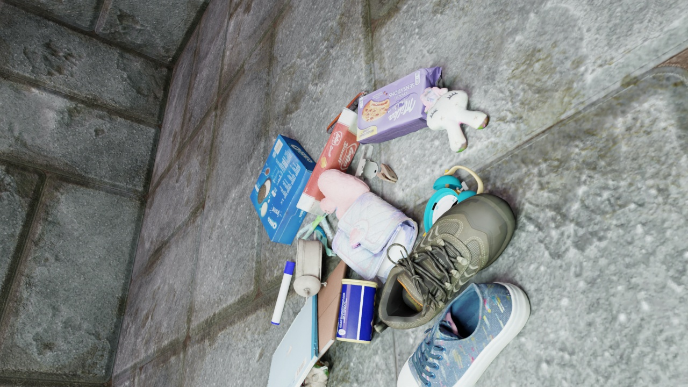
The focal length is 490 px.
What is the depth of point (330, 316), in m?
0.878
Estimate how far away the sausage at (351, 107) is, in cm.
110.2
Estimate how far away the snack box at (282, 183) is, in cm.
122.1
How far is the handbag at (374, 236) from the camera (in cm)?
85.4
